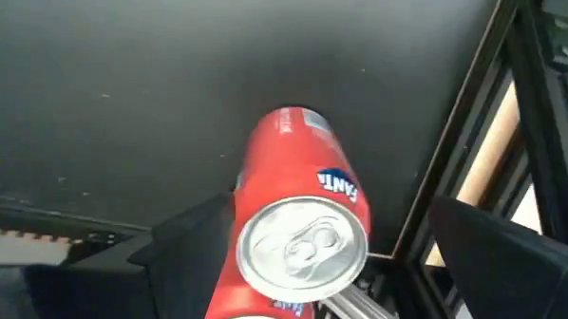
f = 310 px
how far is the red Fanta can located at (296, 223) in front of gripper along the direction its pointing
Approximately 0.6 in.
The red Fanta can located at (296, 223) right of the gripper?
No.
